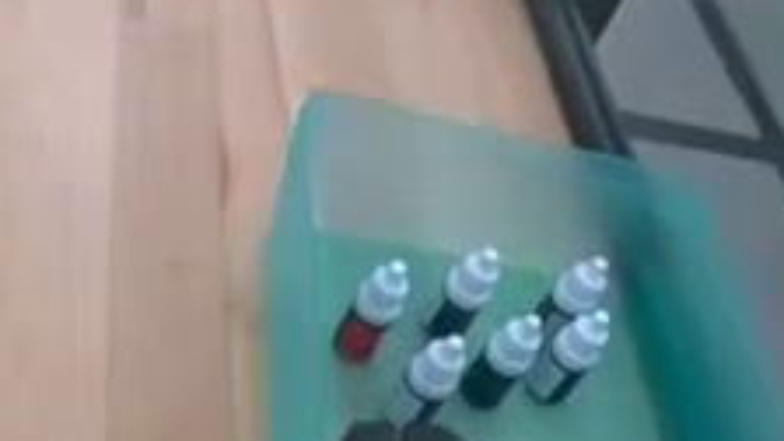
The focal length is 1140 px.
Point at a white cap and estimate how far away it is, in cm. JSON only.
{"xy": [386, 288], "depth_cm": 43.2}
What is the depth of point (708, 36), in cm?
267.3
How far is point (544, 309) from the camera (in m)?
0.49
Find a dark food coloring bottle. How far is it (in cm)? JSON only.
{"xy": [509, 355], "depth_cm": 43.9}
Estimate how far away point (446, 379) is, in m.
0.42
